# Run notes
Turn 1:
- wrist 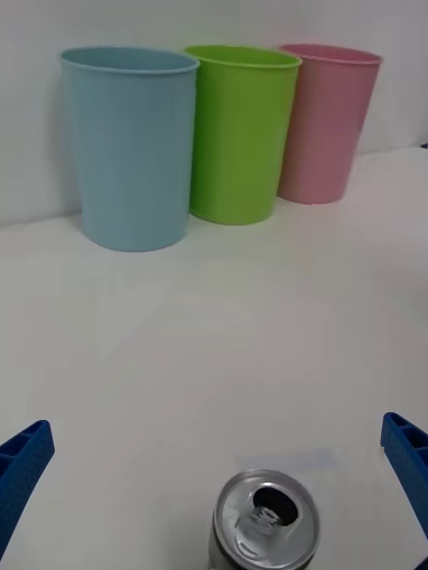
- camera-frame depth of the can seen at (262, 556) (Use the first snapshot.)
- 19.7 cm
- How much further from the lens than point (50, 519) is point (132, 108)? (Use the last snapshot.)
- 19.2 cm
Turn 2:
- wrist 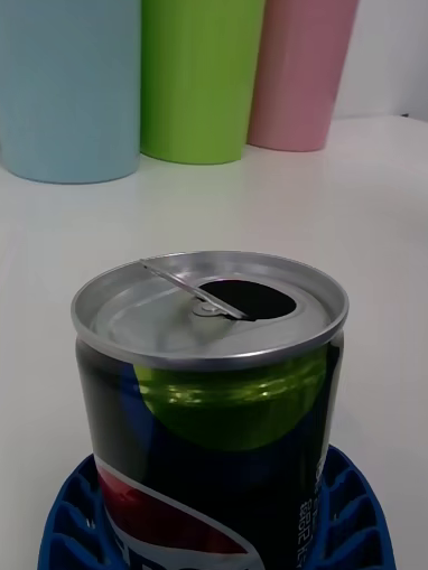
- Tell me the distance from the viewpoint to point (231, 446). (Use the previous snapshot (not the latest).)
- 36.0 cm
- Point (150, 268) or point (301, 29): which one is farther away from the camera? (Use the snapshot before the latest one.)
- Point (301, 29)
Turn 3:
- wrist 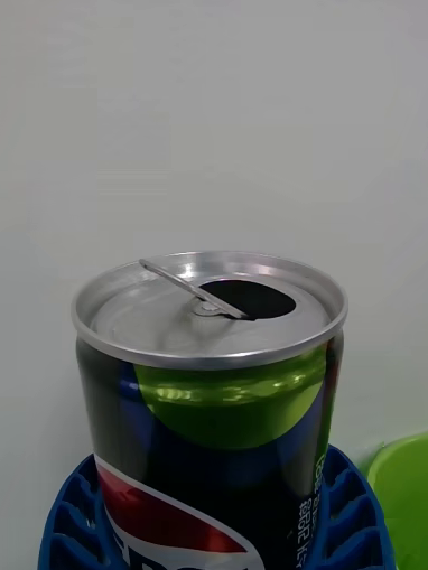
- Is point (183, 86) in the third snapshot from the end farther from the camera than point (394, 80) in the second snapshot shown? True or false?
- False
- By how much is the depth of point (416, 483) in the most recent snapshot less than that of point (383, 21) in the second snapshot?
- 54.6 cm
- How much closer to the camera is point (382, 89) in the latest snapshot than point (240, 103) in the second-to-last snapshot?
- 36.0 cm
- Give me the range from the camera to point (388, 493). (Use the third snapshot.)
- 29.0 cm
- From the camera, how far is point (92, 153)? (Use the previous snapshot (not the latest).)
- 46.2 cm
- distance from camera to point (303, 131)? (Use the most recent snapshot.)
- 18.5 cm
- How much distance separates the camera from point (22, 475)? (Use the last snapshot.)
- 19.7 cm
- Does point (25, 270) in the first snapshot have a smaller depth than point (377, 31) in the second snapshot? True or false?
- True
